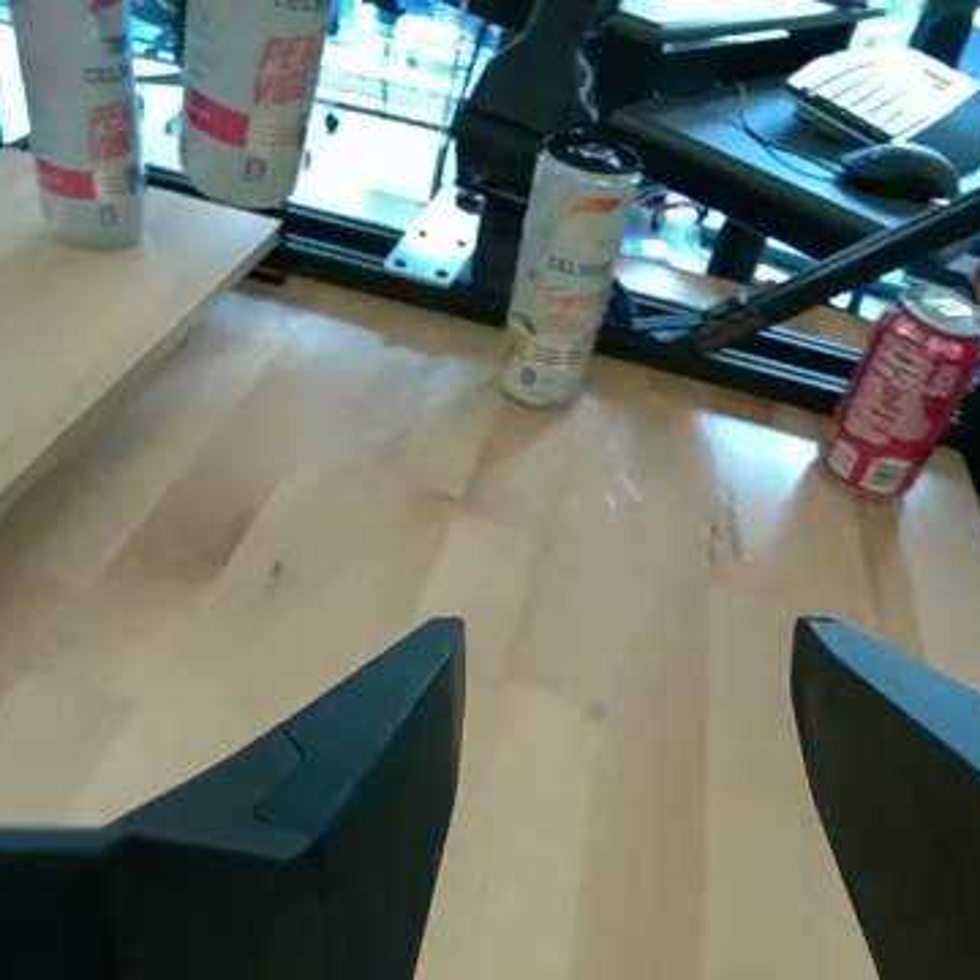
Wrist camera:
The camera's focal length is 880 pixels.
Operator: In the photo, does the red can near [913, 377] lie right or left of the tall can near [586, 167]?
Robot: right
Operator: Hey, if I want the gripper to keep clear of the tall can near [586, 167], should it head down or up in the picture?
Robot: down
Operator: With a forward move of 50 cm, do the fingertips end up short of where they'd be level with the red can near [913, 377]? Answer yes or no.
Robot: no
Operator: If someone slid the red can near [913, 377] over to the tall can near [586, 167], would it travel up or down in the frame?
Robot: up
